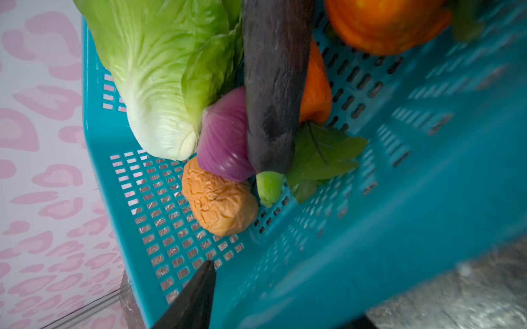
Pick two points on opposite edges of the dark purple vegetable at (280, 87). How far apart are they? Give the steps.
True size: about 3.2 cm
Opposite edges: (245, 87), (304, 87)
Size in the image = 304 - 245 = 59 px
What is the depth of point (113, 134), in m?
0.222
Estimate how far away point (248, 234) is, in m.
0.199
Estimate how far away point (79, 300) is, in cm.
62.4
